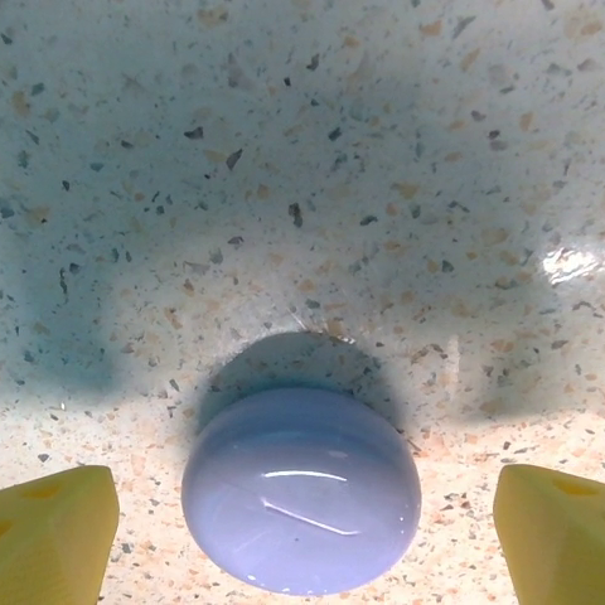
Depth estimate for the lilac charging case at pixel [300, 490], please. (Unit: meters) Use a full sentence. Relative to the camera, the lilac charging case sits at a depth of 0.093 m.
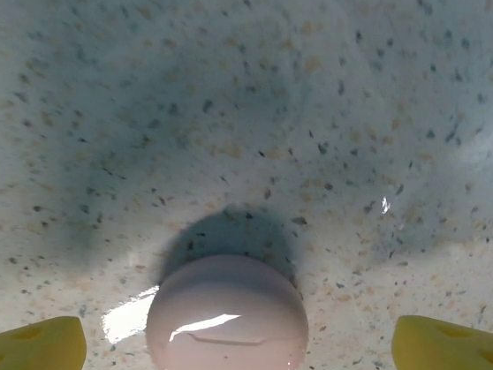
Depth estimate for the round pinkish-beige case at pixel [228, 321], please. (Unit: meters) Use a full sentence. Relative to the camera, the round pinkish-beige case sits at a depth of 0.096 m.
